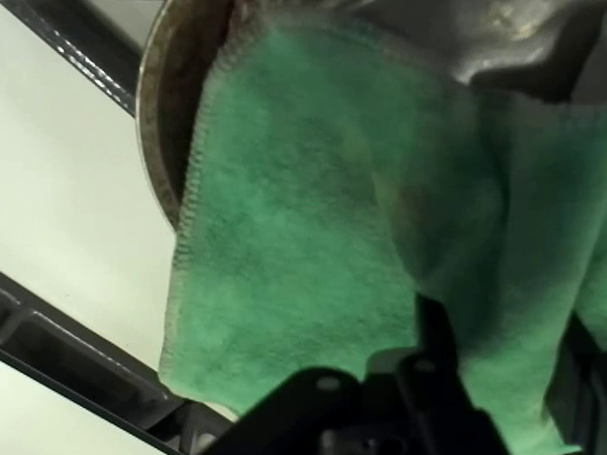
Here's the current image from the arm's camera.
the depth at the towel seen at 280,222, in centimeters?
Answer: Looking through the camera, the towel seen at 280,222 is about 15.1 cm away.
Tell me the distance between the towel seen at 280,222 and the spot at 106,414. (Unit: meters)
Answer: The segment joining the towel seen at 280,222 and the spot at 106,414 has a length of 0.314 m.
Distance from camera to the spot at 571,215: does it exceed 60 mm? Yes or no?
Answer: Yes.
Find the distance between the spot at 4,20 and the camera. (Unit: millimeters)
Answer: The spot at 4,20 lies at roughly 297 mm from the camera.
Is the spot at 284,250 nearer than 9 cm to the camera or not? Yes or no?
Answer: No.
